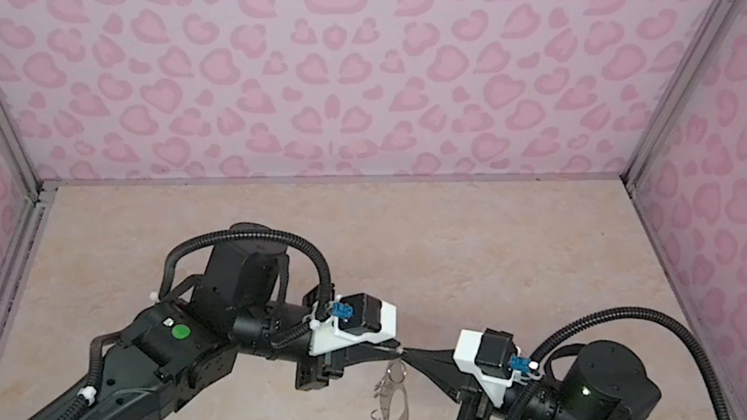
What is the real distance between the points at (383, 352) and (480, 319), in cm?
44.5
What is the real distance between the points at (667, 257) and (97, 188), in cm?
108.6
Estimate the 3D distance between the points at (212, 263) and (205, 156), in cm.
68.8
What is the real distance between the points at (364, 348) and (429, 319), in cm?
43.7
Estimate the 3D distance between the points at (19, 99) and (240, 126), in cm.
38.8
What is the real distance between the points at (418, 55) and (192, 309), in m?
0.669
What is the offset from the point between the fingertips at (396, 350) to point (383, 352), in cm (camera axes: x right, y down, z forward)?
-1.6, -0.3, -2.3
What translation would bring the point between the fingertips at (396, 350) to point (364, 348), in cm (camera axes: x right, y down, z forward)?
-3.8, -0.9, -4.0
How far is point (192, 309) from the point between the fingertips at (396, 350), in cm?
22.3
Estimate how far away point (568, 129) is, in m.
1.176
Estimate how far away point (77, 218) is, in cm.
118.3
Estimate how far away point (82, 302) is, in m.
1.058
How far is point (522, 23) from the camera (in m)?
1.011
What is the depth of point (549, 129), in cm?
117.7
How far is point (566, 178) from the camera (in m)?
1.245
